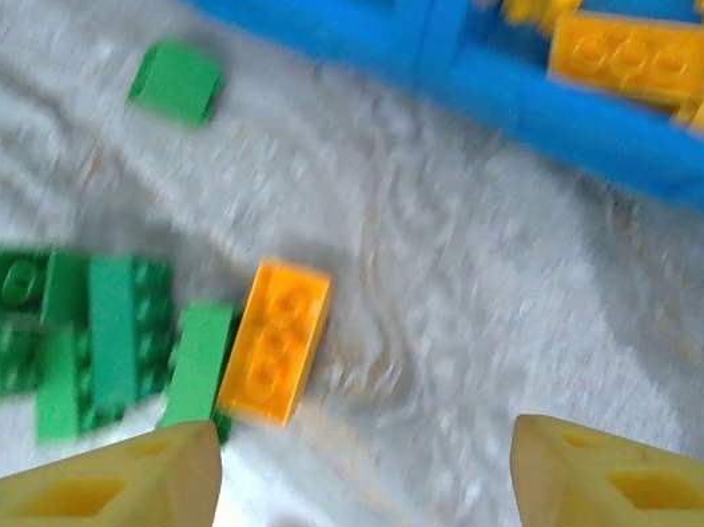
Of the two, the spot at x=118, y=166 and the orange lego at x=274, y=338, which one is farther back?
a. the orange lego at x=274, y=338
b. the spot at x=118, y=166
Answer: b. the spot at x=118, y=166
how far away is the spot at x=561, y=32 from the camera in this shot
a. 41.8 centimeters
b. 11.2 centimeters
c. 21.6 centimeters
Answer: c. 21.6 centimeters
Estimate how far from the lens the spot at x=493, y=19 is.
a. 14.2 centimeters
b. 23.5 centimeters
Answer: b. 23.5 centimeters
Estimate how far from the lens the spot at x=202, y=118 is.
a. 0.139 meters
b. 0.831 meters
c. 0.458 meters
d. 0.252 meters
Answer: d. 0.252 meters
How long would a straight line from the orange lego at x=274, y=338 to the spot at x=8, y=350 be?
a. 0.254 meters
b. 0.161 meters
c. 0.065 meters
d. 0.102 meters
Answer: d. 0.102 meters
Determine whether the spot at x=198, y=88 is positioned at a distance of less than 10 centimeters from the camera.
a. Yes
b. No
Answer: b. No
